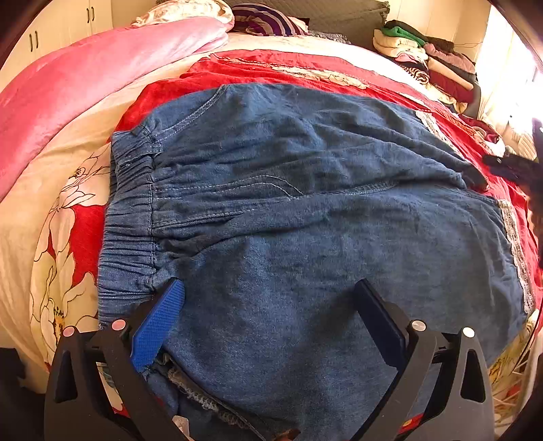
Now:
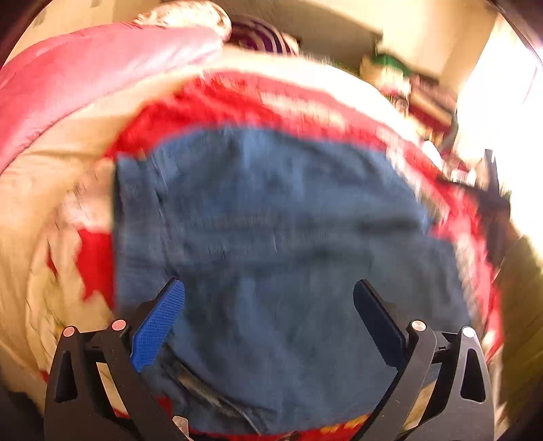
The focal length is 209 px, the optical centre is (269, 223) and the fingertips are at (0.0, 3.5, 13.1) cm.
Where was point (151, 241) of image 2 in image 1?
[142, 210]
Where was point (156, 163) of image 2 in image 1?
[151, 131]
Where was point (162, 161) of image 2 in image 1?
[158, 128]
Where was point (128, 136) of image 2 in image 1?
[130, 116]
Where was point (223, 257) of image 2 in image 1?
[224, 222]
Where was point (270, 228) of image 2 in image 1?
[283, 186]
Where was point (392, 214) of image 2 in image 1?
[428, 166]
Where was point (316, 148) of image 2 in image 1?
[332, 101]
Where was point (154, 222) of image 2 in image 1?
[146, 189]
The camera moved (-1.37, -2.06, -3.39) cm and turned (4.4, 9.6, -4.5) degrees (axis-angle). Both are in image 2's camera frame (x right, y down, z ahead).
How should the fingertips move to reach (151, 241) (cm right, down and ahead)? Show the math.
Match in image 1: (142, 210)
Lens distortion: significant, but it mostly cancels in the depth
Corrected for the turn = (142, 210) rotated by (-4.4, -9.6, 4.5) degrees = (90, 213)
Shift in x = 90 - 151 = -61 px
Pixels from centre = 90 - 269 = -179 px
Depth = (focal length * move right - pixels from centre * move ahead) / shift = (209 * (-1.37) - (-179) * (-3.39)) / (-61) = (-286.33 - 606.81) / (-61) = -893.14 / (-61) = 14.6 cm
Right of the camera: about -9.4 cm
Down from the camera: about 1.4 cm
Offset = (right, down, depth) - fingertips = (-9.4, 1.4, 14.6) - (0.0, 3.5, 13.1) = (-9.4, -2.1, 1.5) cm
Would closing now pinch that exact spot? no
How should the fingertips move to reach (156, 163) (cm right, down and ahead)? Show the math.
Match in image 1: (151, 131)
Lens distortion: too large to triangulate
Estimated depth: about 17.3 cm
Right of the camera: about -10.9 cm
Down from the camera: about -5.8 cm
Offset = (right, down, depth) - fingertips = (-10.9, -5.8, 17.3) - (0.0, 3.5, 13.1) = (-10.9, -9.3, 4.2) cm
Would closing now pinch that exact spot? no
